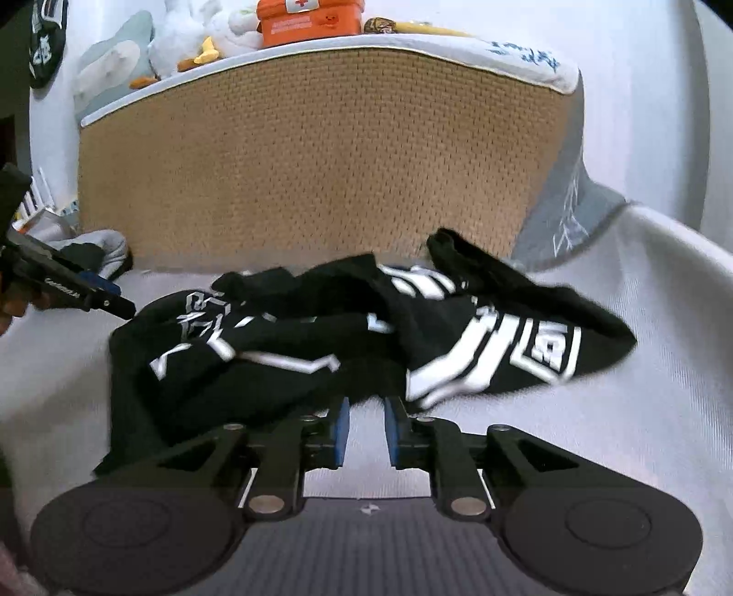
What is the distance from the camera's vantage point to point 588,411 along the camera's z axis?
26.8cm

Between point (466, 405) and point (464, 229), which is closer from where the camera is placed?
point (466, 405)

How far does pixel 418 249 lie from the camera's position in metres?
0.55

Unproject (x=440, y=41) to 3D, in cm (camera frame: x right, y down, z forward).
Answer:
(13.4, -45.9, 41.0)

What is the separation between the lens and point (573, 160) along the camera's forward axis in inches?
18.26

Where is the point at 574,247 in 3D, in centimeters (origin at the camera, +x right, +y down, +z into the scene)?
(34.1, -11.8, 45.7)

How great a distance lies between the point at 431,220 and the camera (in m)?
0.53

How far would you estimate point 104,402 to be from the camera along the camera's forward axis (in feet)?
1.01

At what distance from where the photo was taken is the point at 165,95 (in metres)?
0.50

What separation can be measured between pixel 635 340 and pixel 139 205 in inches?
34.83

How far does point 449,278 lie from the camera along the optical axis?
0.40m

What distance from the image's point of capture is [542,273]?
1.563ft

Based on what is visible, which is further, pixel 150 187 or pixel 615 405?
pixel 150 187

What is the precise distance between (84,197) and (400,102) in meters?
0.78

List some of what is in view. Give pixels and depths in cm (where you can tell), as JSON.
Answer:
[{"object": "grey cloth", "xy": [572, 220], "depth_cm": 47.7}, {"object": "orange first-aid box", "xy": [309, 18]}, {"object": "tall tan woven panel", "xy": [320, 160], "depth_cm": 52.8}]

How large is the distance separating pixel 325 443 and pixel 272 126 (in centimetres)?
58.2

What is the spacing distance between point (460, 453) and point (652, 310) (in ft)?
1.32

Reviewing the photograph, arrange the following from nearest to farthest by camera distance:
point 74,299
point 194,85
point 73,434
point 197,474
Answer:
point 197,474
point 74,299
point 73,434
point 194,85
